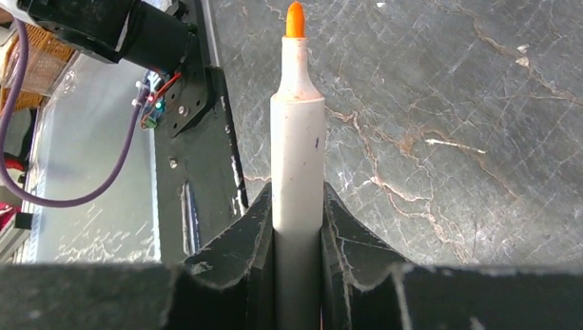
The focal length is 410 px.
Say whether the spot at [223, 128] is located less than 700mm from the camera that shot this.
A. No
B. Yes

B

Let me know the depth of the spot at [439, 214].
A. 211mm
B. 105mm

A

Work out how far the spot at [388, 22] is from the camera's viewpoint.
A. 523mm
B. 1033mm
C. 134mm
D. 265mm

D

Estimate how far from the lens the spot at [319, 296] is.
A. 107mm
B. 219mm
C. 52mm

A

